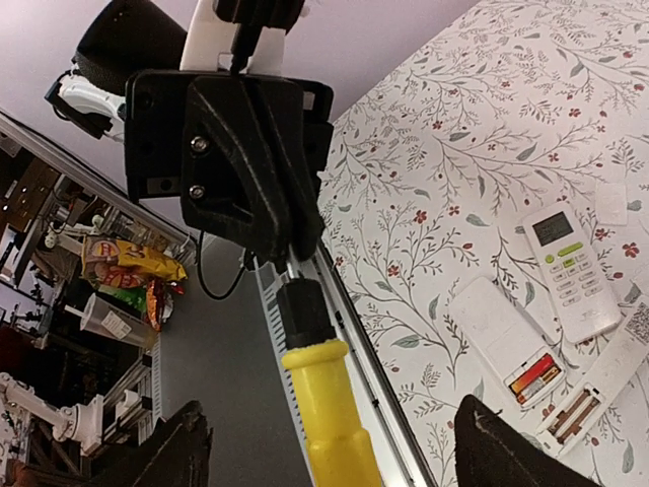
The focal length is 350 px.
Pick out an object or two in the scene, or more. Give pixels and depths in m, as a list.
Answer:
- yellow handle (330, 426): 0.077 m

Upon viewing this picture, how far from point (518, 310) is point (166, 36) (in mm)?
349

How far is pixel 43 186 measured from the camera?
68.4 centimetres

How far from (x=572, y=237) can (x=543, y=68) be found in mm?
294

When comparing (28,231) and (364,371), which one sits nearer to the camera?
(364,371)

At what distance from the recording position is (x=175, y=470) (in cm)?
7.8

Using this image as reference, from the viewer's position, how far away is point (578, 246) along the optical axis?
263 millimetres

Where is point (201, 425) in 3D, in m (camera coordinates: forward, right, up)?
(0.096, -0.040, -0.059)

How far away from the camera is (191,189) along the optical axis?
5.33 inches

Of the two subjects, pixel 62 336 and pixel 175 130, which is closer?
pixel 175 130

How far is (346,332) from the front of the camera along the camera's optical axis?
1.366ft

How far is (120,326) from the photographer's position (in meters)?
0.67

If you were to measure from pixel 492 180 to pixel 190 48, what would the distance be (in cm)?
36.1

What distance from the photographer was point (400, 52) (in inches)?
26.37

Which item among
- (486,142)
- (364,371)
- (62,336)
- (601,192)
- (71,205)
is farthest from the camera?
(62,336)

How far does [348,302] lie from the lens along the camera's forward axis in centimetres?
43.7

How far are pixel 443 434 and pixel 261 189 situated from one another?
297mm

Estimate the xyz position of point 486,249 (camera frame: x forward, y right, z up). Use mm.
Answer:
(347, 173, -8)
